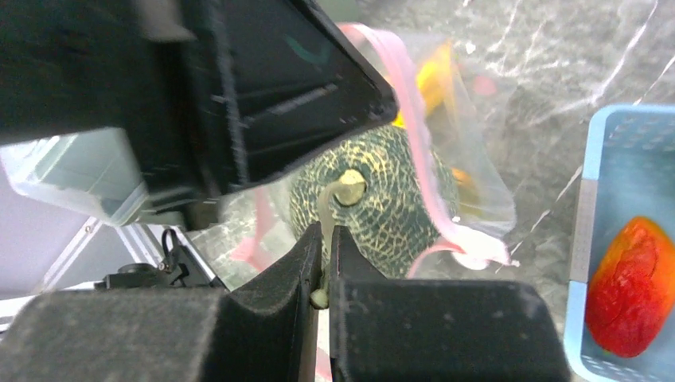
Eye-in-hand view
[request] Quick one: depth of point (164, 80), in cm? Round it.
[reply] Around 7 centimetres
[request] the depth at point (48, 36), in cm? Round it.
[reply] Around 7 centimetres
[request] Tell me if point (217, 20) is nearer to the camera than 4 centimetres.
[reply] No
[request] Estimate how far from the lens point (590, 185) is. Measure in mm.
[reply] Around 265 millimetres
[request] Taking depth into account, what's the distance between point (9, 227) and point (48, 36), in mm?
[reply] Around 647 millimetres
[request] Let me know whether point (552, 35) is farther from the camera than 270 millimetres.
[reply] Yes
